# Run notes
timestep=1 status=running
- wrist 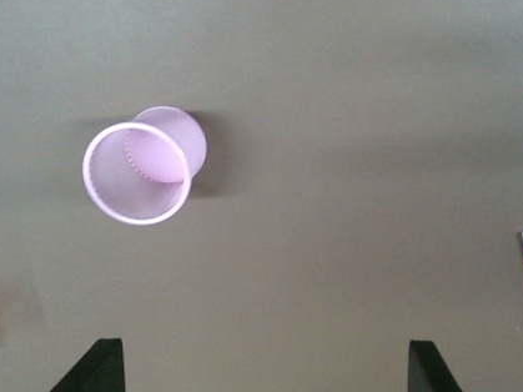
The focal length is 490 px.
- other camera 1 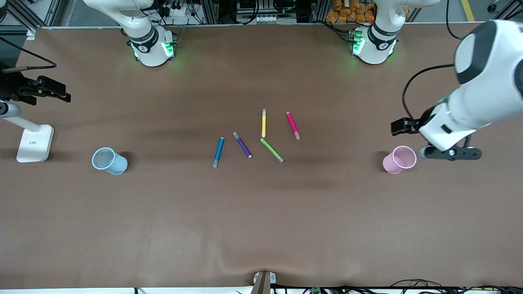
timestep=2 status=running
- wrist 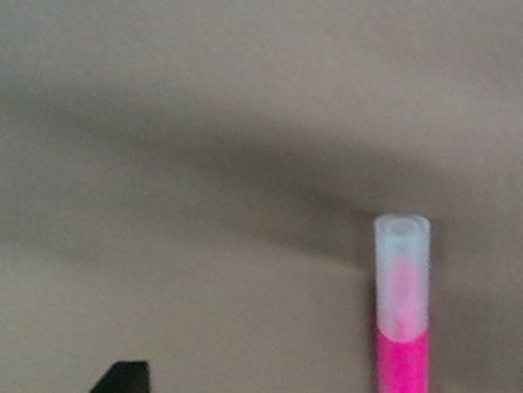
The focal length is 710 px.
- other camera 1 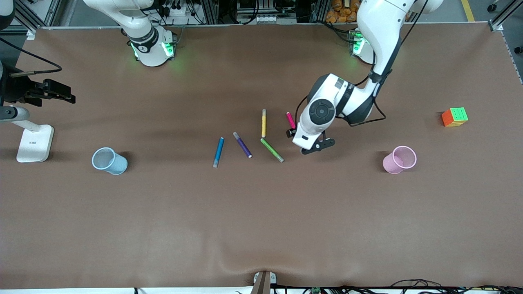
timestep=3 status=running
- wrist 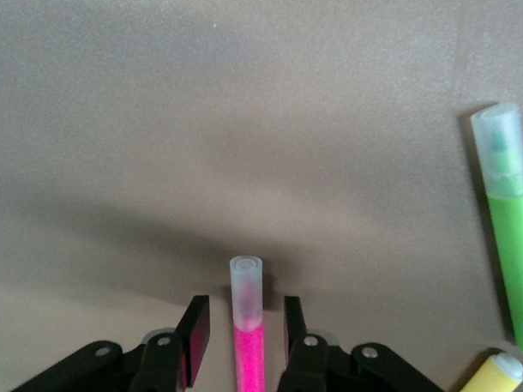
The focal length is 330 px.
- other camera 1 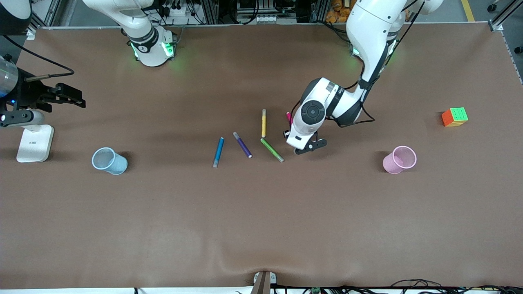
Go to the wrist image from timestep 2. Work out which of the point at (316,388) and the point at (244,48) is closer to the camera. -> The point at (244,48).
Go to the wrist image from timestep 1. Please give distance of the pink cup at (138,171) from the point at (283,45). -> 19.4 centimetres.
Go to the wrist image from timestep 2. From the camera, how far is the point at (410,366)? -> 21.5 centimetres.
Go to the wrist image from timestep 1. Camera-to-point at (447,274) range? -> 53.3 centimetres.
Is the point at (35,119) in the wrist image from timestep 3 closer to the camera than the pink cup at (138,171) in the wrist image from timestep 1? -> Yes.
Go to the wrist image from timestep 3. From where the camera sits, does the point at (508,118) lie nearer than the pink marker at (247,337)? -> Yes.
